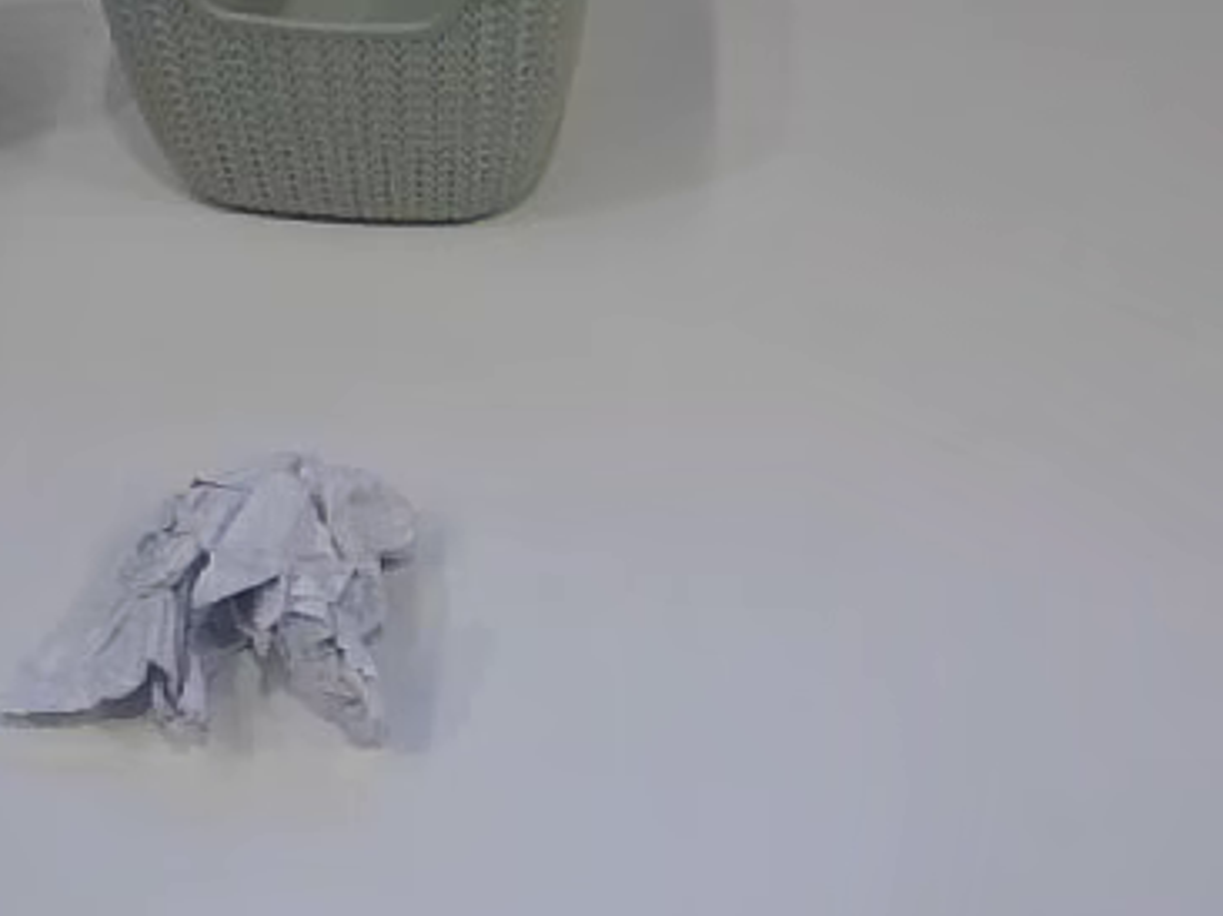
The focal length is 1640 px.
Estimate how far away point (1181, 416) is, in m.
0.50
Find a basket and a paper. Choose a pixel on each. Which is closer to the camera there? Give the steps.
Basket: pixel (349, 75), depth ≈ 48.8 cm
Paper: pixel (262, 559), depth ≈ 39.3 cm
Comparison: 39.3 < 48.8
Answer: paper
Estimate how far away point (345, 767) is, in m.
0.41
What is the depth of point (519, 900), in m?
0.38
